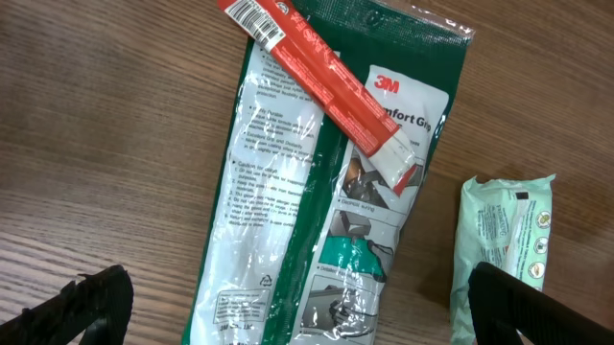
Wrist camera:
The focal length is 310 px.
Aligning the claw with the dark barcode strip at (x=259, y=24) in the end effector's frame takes 0.026 m left and 0.070 m up.
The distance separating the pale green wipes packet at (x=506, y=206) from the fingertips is 0.174 m.
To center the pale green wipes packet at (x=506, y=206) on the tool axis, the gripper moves 0.133 m right and 0.039 m down.
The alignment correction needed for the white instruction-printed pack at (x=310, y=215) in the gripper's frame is 0.002 m right and 0.040 m down.
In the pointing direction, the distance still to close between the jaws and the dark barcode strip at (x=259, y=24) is 0.117 m.
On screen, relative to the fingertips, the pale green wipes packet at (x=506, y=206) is higher.
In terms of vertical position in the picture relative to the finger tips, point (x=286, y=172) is further up.
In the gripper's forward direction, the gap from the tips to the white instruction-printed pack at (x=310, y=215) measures 0.096 m.
